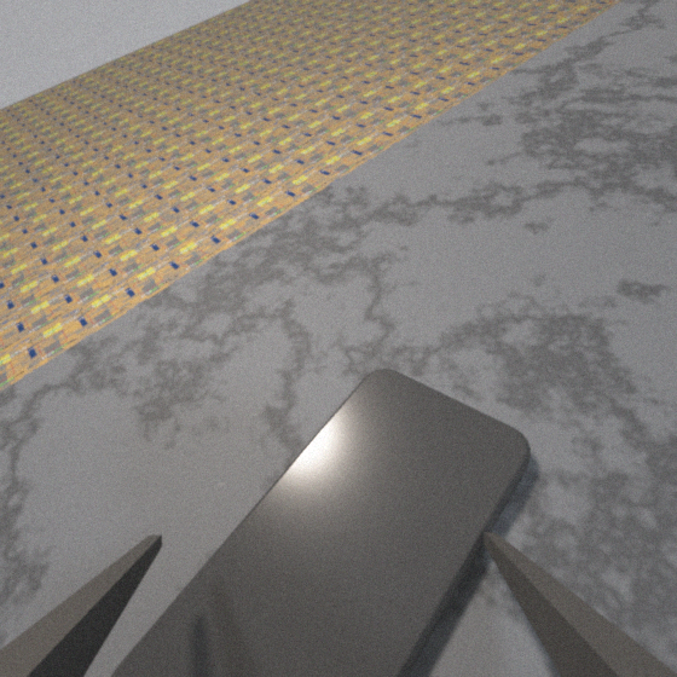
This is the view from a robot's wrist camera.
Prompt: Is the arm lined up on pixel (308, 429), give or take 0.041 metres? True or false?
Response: true

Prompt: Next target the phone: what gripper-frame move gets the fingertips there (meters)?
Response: 0.008 metres to the right, 0.006 metres down, 0.008 metres forward

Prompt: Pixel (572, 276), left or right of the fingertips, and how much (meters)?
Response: 0.120 metres to the right

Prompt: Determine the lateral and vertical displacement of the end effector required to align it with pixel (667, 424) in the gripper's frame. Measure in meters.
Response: 0.125 metres to the right, 0.031 metres up

